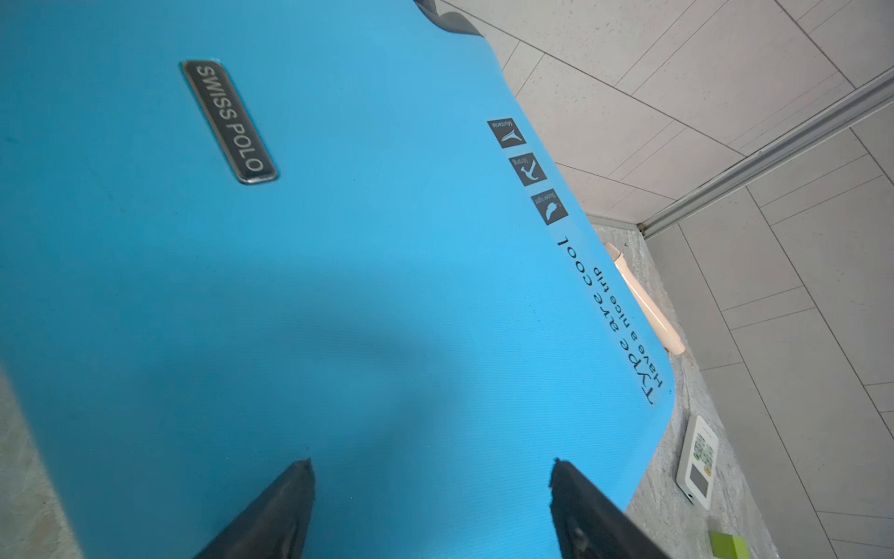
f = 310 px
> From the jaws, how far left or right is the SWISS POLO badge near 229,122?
8.4 cm to the left.
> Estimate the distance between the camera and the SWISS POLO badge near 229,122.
Around 13.2 cm.
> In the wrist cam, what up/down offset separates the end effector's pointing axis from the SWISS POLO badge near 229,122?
8.9 cm up.
